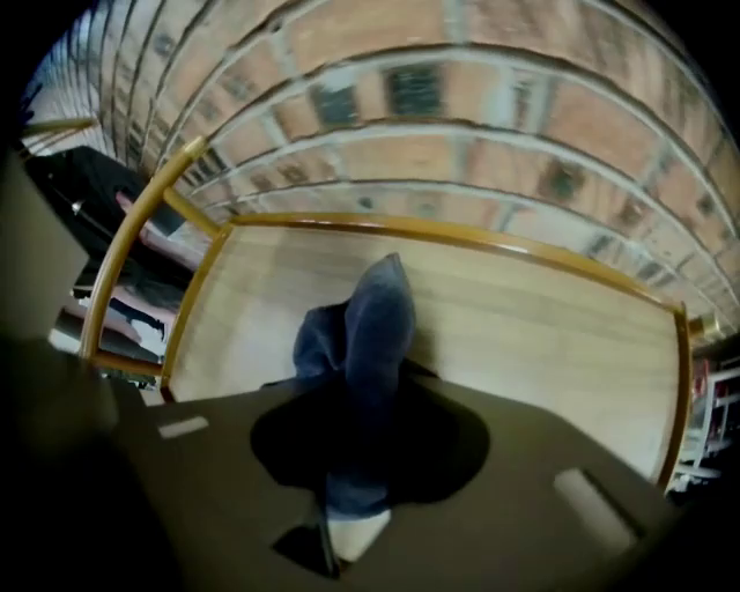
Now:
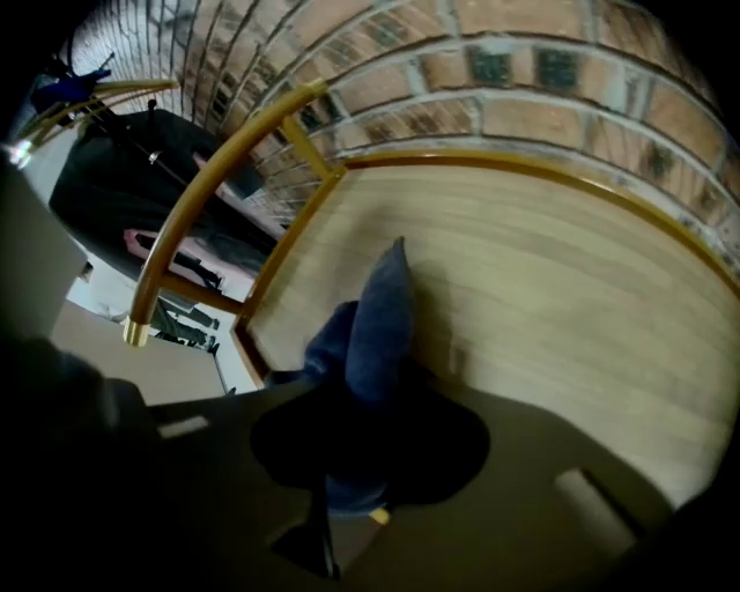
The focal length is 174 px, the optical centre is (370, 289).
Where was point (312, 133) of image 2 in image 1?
[212, 181]
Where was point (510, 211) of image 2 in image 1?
[341, 286]
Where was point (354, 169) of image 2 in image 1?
[238, 226]
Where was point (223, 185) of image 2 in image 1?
[148, 225]
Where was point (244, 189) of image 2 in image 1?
[168, 225]
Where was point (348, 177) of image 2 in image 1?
[233, 236]
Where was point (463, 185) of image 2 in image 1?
[308, 255]
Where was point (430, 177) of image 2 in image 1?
[286, 244]
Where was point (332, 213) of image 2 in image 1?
[216, 279]
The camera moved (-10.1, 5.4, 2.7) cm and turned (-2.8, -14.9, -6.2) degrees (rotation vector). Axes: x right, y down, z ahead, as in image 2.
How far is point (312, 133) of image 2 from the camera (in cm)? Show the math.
Match in image 1: (212, 181)
Lens distortion: too large to triangulate
Depth by eye ≈ 26.6 cm
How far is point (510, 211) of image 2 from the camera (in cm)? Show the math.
Match in image 1: (341, 286)
Lens distortion: too large to triangulate
Depth by eye ≈ 11.4 cm
